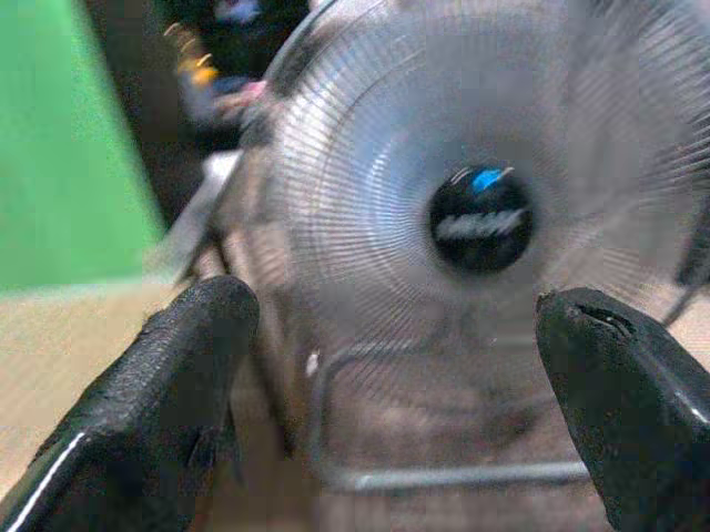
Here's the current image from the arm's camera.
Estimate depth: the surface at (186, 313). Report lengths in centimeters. About 7.8 cm from the camera.
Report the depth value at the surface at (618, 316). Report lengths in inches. 3.1 in from the camera.
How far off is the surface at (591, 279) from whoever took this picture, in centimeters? I'd estimate 32.3 cm.
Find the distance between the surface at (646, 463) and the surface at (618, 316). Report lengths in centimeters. Around 2.4 cm, point to point.
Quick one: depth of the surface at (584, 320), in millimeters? About 84 mm.
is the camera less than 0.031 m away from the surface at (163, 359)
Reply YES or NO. NO
